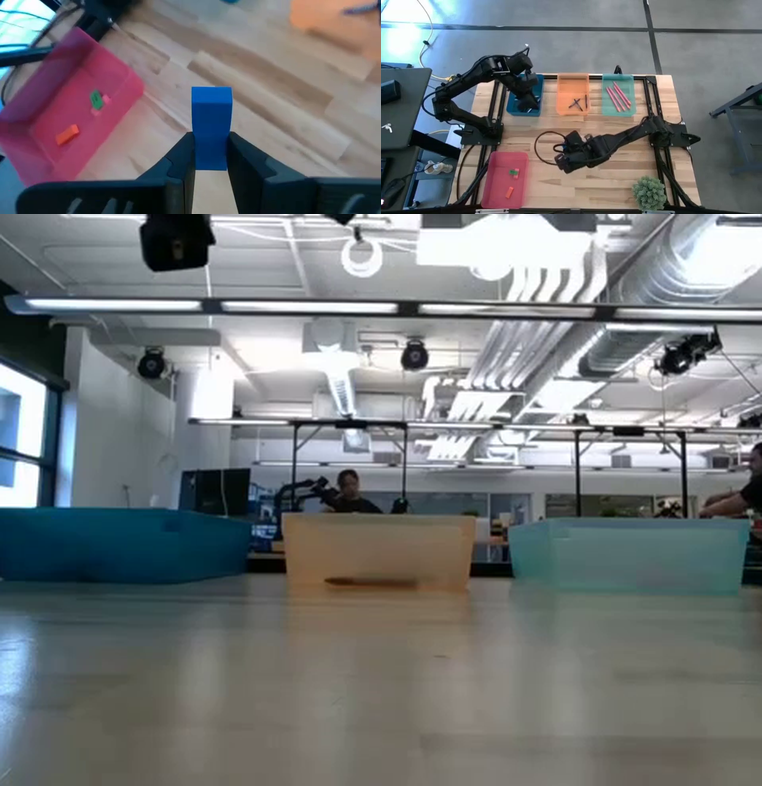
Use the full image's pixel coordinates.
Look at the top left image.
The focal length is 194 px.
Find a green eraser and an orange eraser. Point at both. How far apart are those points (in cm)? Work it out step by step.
Green eraser: at (95, 98), depth ≈ 39.2 cm
Orange eraser: at (66, 135), depth ≈ 38.9 cm
Offset in the image plane ≈ 9.4 cm
Depth offset = 39.2 - 38.9 = 0.3 cm
Total distance = √(offset in the image plane² + depth offset²) = √(9.4² + 0.3²) = 9.4 cm
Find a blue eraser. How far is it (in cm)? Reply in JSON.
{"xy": [210, 119], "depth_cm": 9.8}
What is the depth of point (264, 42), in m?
0.34
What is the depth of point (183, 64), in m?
0.37
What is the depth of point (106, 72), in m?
0.41
